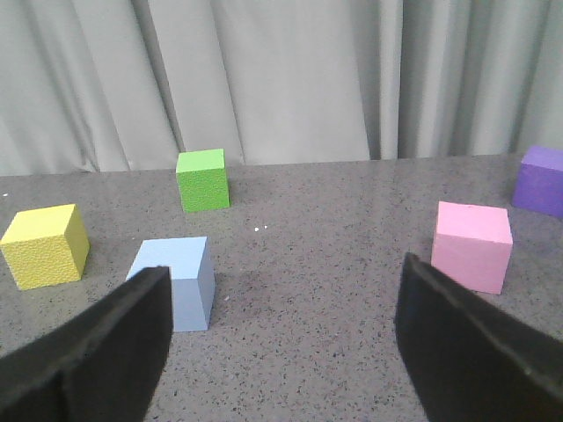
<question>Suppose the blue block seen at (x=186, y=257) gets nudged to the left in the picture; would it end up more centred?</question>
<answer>no</answer>
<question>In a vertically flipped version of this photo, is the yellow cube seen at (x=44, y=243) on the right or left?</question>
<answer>left</answer>
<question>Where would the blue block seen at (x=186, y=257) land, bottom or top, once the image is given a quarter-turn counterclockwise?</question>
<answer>bottom</answer>
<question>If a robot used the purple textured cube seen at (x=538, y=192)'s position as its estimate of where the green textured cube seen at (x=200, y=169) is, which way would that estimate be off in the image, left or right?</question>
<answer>right</answer>
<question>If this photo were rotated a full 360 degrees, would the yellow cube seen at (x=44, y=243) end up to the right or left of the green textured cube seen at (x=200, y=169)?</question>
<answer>left</answer>
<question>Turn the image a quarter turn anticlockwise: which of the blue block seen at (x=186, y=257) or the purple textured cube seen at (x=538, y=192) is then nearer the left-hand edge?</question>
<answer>the purple textured cube</answer>
